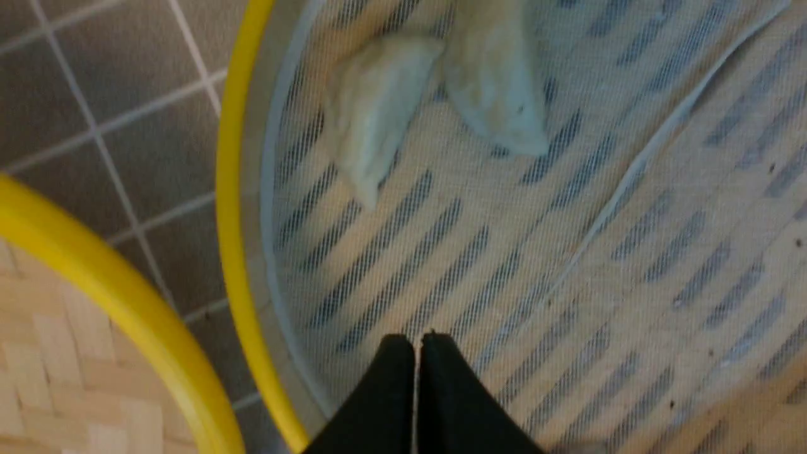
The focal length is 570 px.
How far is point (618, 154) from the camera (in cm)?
19.6
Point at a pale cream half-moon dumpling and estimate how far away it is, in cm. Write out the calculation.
Position in the image: (376, 84)
Endpoints: (339, 172), (398, 34)
Size in the image = √((398 - 339)² + (172 - 34)²) = 150 px
Physical size ≈ 5.0 cm
Depth = focal length × physical size / size in the image = 570 × 5.0 / 150 = 19.0 cm
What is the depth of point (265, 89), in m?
0.179
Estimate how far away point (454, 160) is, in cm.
19.7
